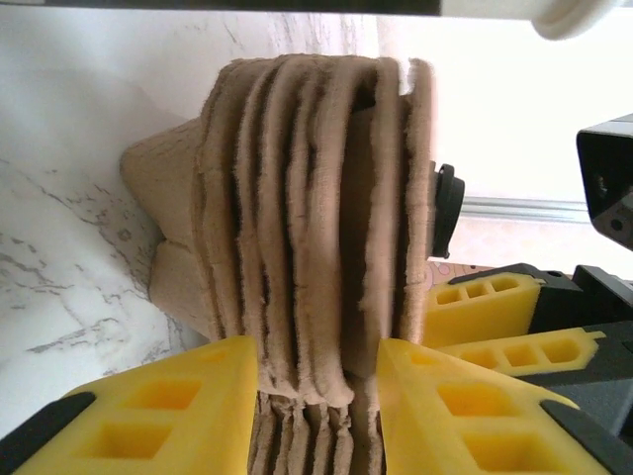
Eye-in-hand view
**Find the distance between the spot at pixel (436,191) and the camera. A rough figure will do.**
31 centimeters

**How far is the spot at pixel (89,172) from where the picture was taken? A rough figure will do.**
11 centimeters

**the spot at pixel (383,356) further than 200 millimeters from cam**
No

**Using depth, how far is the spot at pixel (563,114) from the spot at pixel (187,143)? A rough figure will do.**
71 centimeters

